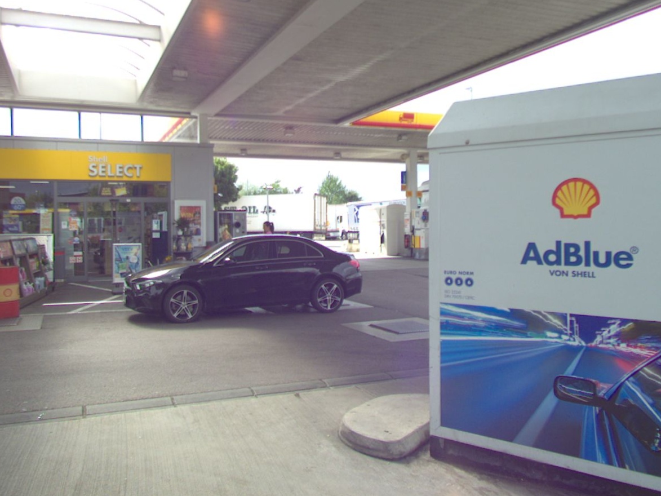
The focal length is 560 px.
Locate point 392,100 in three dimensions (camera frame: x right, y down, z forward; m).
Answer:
(1.78, -4.16, 16.28)

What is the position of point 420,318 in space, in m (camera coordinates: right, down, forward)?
(1.53, 1.18, 9.93)

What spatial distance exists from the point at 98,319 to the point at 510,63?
8.62 m

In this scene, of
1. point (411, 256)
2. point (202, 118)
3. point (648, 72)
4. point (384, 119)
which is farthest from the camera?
point (411, 256)

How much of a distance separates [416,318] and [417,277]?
26.6 ft

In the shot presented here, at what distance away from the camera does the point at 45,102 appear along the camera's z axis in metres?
15.1

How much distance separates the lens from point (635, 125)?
3.10 meters

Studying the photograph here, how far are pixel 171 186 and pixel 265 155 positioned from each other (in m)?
11.5

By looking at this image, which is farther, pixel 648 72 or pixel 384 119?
pixel 384 119

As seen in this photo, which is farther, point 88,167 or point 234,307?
point 88,167

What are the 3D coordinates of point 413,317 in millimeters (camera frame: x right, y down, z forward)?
(1431, 1166, 10058)

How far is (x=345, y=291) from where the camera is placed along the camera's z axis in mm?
10780

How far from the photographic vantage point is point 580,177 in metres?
3.25

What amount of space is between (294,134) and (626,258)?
18.3 m

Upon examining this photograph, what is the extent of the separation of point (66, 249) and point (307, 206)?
94.7ft

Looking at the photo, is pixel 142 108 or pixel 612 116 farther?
pixel 142 108

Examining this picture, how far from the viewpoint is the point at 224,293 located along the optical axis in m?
9.62

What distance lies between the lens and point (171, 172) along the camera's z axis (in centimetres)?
1653

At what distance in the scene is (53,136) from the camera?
15.1 m

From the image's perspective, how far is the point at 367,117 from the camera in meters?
18.1

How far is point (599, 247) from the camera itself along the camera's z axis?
324cm

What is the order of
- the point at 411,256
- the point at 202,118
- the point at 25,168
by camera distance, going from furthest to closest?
the point at 411,256 > the point at 202,118 > the point at 25,168

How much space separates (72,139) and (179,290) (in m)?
8.43
